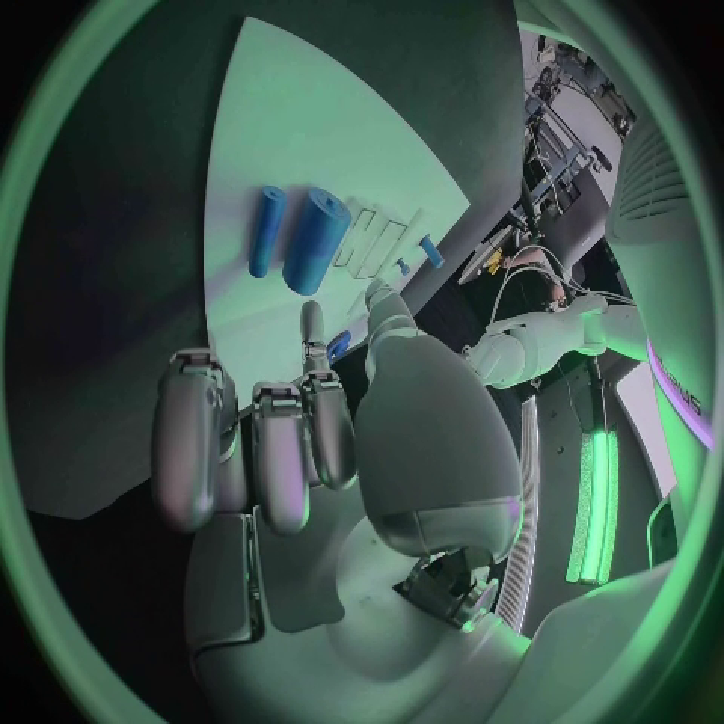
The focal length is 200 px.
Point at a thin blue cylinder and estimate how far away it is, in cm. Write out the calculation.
Position in the image: (266, 230)
Edge pixels: (257, 277), (275, 188)
Apparent size = √((275 − 257)² + (277 − 188)²) = 91 px
Actual size ≈ 4.9 cm
Distance from the camera = focal length × actual size ÷ apparent size = 200 × 4.9 ÷ 91 = 10.8 cm
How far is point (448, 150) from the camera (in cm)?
15.7
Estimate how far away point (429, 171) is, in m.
0.168
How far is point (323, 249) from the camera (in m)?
0.125
